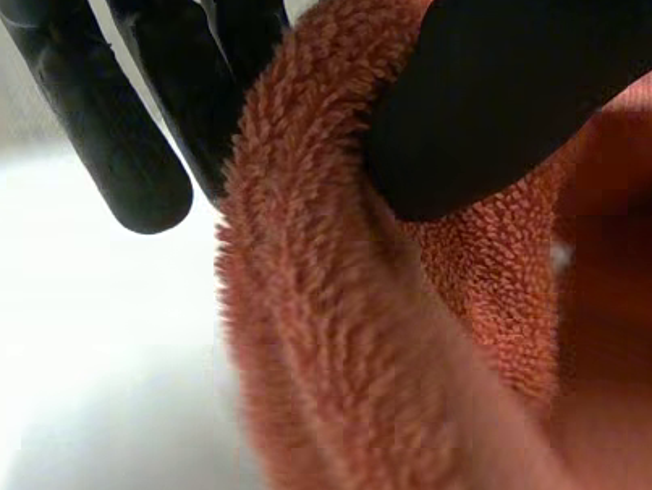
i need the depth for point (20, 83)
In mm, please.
614 millimeters.
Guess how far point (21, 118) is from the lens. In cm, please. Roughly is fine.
63 centimeters.
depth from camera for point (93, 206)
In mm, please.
453 millimeters.
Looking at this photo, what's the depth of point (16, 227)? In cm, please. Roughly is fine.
43 centimeters.
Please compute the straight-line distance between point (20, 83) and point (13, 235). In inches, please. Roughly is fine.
10 inches.
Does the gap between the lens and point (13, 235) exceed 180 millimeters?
Yes.
